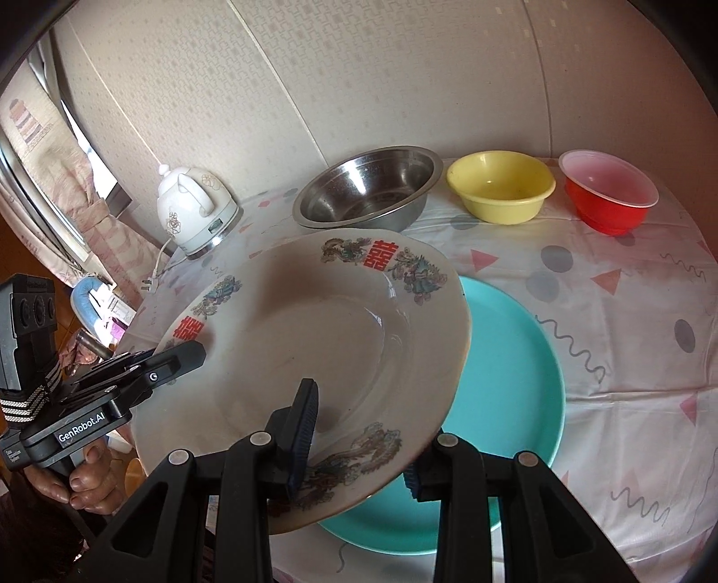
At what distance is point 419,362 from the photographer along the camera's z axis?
0.329 ft

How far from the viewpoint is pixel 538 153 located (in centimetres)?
31.2

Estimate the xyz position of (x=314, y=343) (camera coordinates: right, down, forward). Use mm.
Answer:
(-22, 17, 153)

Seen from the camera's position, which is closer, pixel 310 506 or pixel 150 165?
pixel 310 506

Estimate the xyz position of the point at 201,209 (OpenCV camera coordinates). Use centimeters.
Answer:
(-27.2, -18.8, 41.7)

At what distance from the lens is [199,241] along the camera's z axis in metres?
0.455

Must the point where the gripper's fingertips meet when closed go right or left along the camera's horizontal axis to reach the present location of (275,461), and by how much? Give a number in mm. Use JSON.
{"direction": "left", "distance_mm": 24}

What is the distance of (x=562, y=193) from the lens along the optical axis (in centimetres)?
22.6

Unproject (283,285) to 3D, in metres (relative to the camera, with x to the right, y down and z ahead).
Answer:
(-0.047, -0.018, 0.180)

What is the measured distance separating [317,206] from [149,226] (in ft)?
2.453

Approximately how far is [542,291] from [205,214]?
506 mm

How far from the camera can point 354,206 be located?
1.127 feet

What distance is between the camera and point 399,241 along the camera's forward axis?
153 millimetres

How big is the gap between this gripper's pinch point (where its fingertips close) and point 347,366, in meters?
0.013

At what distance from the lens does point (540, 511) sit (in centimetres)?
4.2

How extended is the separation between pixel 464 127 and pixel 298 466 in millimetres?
455

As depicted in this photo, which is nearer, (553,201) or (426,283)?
(426,283)

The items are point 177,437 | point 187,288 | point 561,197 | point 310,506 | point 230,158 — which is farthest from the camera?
point 230,158

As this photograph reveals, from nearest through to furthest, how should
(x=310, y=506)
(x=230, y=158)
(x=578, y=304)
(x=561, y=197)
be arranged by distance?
(x=310, y=506), (x=578, y=304), (x=561, y=197), (x=230, y=158)

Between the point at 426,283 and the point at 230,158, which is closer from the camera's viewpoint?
the point at 426,283

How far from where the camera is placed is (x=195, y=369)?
0.155m

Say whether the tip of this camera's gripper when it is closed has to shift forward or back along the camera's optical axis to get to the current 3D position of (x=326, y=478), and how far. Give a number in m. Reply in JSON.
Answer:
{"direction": "back", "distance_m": 0.050}

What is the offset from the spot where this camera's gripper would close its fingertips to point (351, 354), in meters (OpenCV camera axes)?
(-0.002, -0.016, 0.011)

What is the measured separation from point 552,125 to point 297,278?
0.438 m

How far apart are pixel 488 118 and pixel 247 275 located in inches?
15.76

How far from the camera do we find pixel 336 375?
13.7 centimetres

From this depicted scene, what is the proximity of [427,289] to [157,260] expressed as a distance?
1.968 ft
